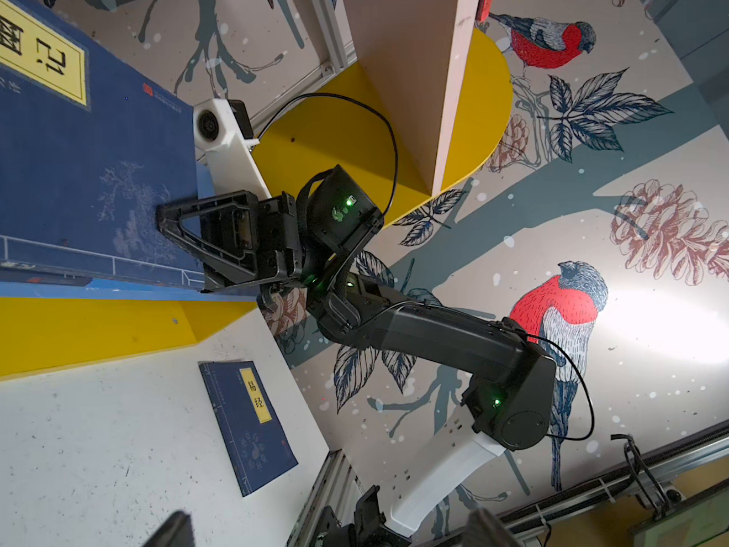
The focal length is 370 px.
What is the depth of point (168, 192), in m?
0.24
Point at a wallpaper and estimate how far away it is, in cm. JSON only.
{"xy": [607, 234], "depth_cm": 73.1}
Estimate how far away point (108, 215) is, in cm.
20.3
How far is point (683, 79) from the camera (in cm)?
67.9
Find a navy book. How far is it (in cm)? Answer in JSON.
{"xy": [253, 435], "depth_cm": 56.8}
